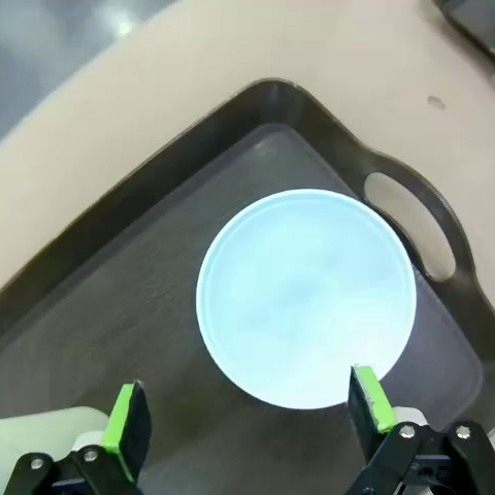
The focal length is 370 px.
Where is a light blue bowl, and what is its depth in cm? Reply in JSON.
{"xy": [306, 291], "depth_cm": 18.6}
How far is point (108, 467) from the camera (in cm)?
7.9
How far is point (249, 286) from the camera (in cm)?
19.3
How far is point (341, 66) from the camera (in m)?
0.266
